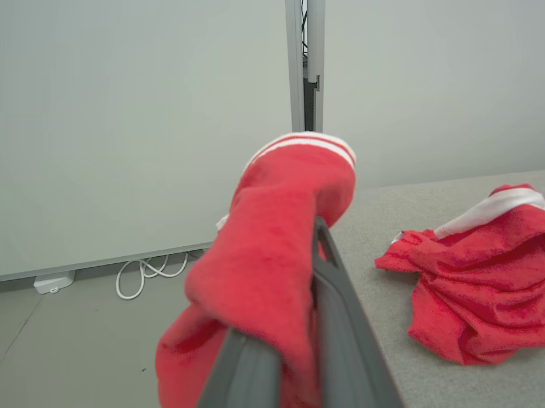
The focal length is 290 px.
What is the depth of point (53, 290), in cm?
78.3
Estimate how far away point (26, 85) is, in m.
0.520
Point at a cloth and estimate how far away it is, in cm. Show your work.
Location: (496, 262)
Endpoints: (461, 216), (521, 347)
Apparent size = sqrt((521 - 461)^2 + (347 - 216)^2) = 144 px
Real size: about 11.6 cm
Distance from the camera = focal length * real size / apparent size = 290 * 11.6 / 144 = 23.4 cm
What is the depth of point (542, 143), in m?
0.864
